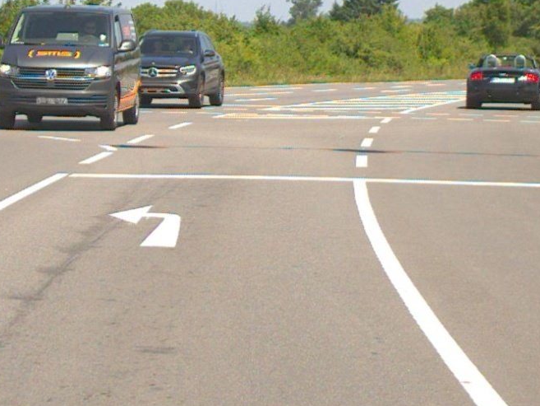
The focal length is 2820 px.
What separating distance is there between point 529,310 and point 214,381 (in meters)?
3.95

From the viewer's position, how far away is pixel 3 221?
2298 cm

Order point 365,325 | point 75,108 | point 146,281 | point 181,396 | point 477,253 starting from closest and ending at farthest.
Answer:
1. point 181,396
2. point 365,325
3. point 146,281
4. point 477,253
5. point 75,108

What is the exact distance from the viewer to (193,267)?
1863cm

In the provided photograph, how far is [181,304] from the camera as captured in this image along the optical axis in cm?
1613

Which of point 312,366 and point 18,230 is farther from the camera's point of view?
point 18,230

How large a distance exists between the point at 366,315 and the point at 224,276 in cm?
244

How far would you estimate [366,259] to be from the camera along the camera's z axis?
19.1 metres

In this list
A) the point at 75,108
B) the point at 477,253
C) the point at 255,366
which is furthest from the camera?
the point at 75,108

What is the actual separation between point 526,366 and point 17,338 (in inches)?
105

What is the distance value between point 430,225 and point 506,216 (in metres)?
1.52

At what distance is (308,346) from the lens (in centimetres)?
1397

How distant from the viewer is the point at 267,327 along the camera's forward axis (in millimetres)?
14857

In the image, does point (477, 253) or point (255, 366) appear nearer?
point (255, 366)

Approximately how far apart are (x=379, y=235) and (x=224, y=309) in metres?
6.06

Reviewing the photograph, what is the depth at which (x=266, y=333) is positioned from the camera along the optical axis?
47.3ft

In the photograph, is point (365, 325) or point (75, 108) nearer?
point (365, 325)

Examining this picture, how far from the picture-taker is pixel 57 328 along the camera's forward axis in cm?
1467

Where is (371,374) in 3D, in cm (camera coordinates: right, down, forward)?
(46, 77, 1286)

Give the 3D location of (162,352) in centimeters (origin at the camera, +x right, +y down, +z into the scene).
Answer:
(-52, 72, 1374)

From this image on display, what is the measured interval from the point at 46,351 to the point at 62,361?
1.41 feet

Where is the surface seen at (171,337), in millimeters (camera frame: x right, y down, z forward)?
(-503, 677, 14385)

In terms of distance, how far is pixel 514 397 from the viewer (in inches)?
482
